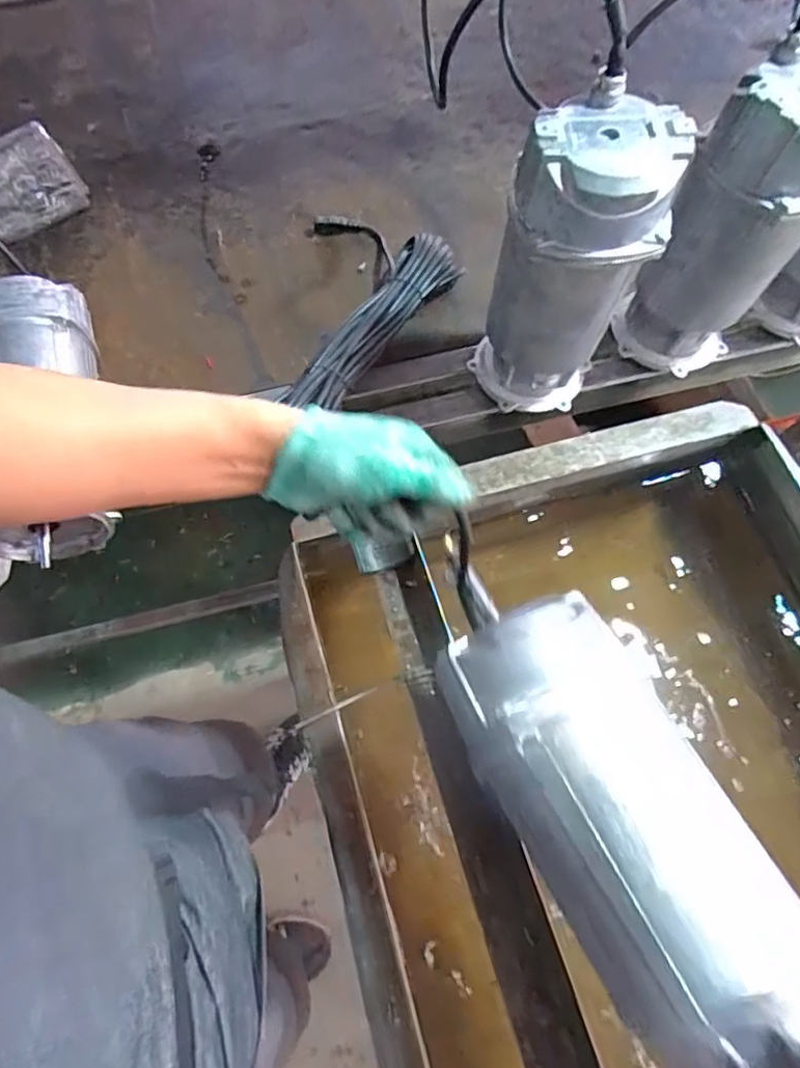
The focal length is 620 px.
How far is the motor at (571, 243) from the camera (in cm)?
60.7
